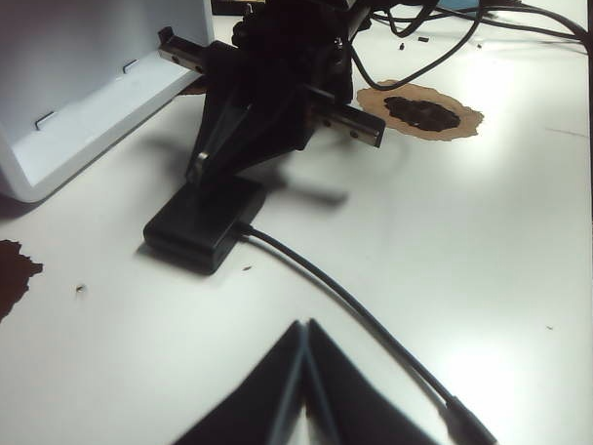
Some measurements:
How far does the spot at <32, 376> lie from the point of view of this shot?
24.3cm
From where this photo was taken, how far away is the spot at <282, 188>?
33.7cm
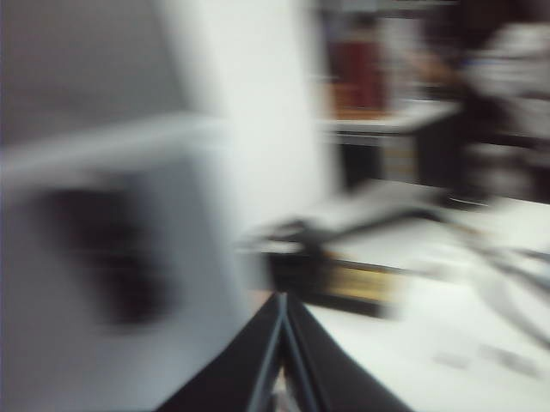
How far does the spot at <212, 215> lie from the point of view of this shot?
20.9cm
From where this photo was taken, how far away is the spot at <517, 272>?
42.7cm
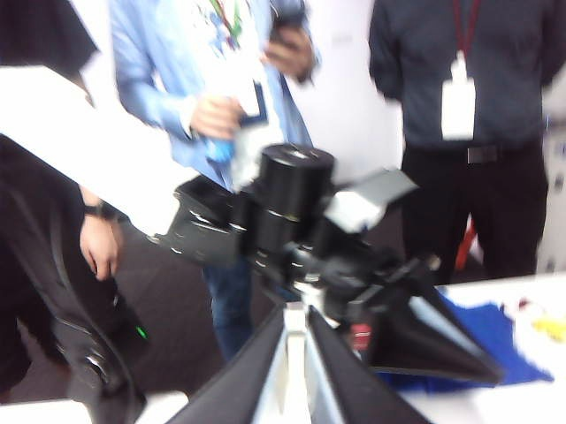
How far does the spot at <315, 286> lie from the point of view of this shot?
28.2cm
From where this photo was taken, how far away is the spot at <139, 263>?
228.0cm
